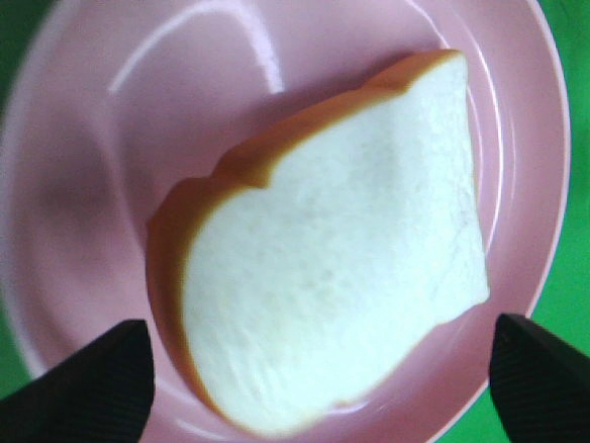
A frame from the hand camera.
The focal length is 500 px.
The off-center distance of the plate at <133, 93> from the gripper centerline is 5.1 centimeters to the left.
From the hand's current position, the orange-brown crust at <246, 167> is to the left.
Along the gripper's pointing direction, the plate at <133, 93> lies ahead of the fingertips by 4.2 centimeters.
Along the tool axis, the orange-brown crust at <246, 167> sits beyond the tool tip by 3.2 centimeters.
